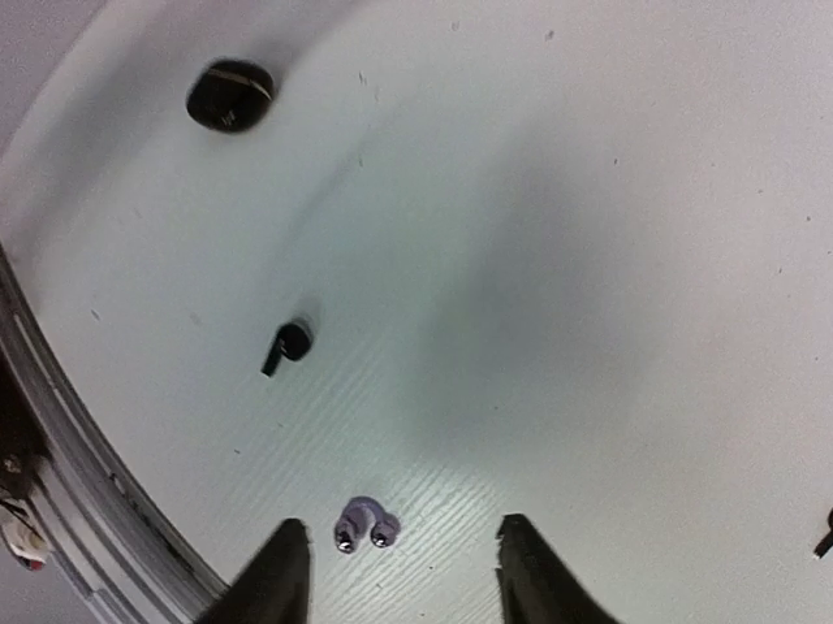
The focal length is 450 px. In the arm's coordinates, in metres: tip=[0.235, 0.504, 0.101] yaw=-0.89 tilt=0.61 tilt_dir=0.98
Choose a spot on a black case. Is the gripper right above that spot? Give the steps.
Black case: at (231, 95)
Where the gripper would land: (451, 452)
Offset right in the picture ≈ -0.114 m
Offset up in the picture ≈ 0.189 m
Picture right, in the arm's axes = (cos(yaw), sin(yaw)) = (cos(-0.89), sin(-0.89)) = (0.629, -0.777)
Picture up, in the arm's axes = (-sin(yaw), cos(yaw)) = (0.777, 0.629)
Move = offset right × picture right + offset up × picture up = -0.114 × (0.629, -0.777) + 0.189 × (0.777, 0.629) = (0.075, 0.207) m
Target = tip + move = (0.235, 0.504) + (0.075, 0.207) = (0.310, 0.711) m
Distance to move = √(0.075² + 0.207²) = 0.220 m
Lined up (within 0.02 m)? 0.220 ≥ 0.02, so no
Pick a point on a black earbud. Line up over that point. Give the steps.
Black earbud: at (288, 346)
Where the gripper would land: (451, 452)
Offset right in the picture ≈ -0.076 m
Offset up in the picture ≈ 0.050 m
Picture right, in the arm's axes = (cos(yaw), sin(yaw)) = (cos(-0.89), sin(-0.89)) = (0.629, -0.777)
Picture up, in the arm's axes = (-sin(yaw), cos(yaw)) = (0.777, 0.629)
Move = offset right × picture right + offset up × picture up = -0.076 × (0.629, -0.777) + 0.050 × (0.777, 0.629) = (-0.009, 0.091) m
Target = tip + move = (0.235, 0.504) + (-0.009, 0.091) = (0.226, 0.595) m
Distance to move = √((-0.009)² + 0.091²) = 0.091 m
Lined up before the move (within 0.02 m)? 0.091 ≥ 0.02, so no
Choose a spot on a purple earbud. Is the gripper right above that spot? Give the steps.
Purple earbud: at (362, 524)
Where the gripper would land: (451, 452)
Offset right in the picture ≈ -0.044 m
Offset up in the picture ≈ -0.039 m
Picture right, in the arm's axes = (cos(yaw), sin(yaw)) = (cos(-0.89), sin(-0.89)) = (0.629, -0.777)
Picture up, in the arm's axes = (-sin(yaw), cos(yaw)) = (0.777, 0.629)
Move = offset right × picture right + offset up × picture up = -0.044 × (0.629, -0.777) + (-0.039) × (0.777, 0.629) = (-0.058, 0.010) m
Target = tip + move = (0.235, 0.504) + (-0.058, 0.010) = (0.177, 0.514) m
Distance to move = √((-0.058)² + 0.010²) = 0.059 m
Lined up (within 0.02 m)? 0.059 ≥ 0.02, so no
